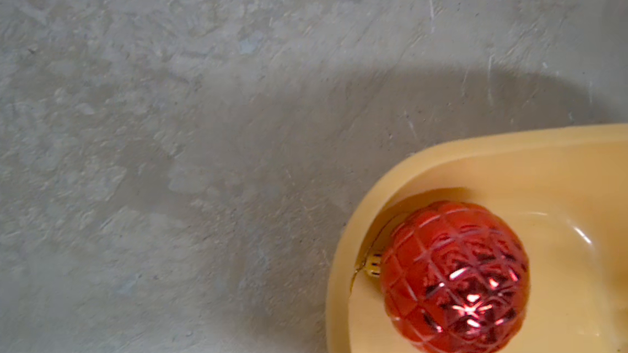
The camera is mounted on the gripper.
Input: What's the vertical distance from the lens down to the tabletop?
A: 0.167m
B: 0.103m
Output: A
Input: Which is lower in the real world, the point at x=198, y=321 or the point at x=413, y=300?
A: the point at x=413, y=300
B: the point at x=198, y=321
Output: B
